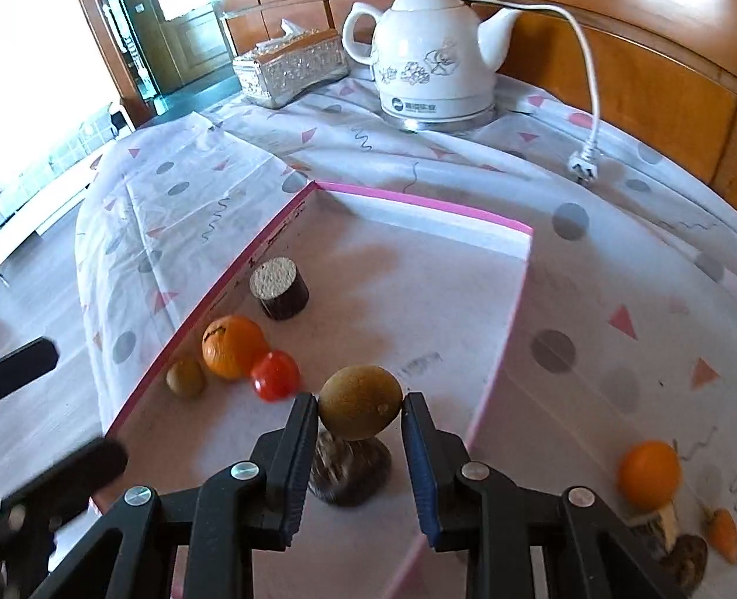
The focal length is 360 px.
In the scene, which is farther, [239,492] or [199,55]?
[199,55]

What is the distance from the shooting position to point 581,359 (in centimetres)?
19.5

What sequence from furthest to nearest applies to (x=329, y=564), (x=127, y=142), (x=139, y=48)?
(x=139, y=48) → (x=127, y=142) → (x=329, y=564)

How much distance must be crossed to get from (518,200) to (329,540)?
0.909ft

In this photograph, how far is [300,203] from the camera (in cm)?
28.8

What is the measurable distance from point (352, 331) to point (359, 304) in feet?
0.072

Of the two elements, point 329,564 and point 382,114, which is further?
point 382,114

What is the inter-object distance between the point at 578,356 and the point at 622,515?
0.104m

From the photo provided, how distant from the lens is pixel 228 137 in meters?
0.475

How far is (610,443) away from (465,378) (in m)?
0.100

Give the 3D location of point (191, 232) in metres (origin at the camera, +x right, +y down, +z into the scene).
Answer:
(-0.182, -0.070, 0.335)

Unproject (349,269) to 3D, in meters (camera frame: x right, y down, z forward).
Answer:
(-0.014, -0.022, 0.263)

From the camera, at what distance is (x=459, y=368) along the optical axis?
202mm

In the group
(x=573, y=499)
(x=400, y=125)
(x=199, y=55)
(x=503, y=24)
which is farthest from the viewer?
(x=199, y=55)

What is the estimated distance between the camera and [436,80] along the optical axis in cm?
33.1

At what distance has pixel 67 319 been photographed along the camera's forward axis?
3.504ft

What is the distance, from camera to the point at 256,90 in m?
0.507

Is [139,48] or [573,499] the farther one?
[139,48]

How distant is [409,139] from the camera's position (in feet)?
1.194

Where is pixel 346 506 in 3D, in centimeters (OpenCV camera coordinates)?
(-1.0, 9.8, 14.9)

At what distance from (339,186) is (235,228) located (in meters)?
0.112

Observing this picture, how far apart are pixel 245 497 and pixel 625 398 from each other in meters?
0.217

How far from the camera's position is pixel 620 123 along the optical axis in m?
0.307
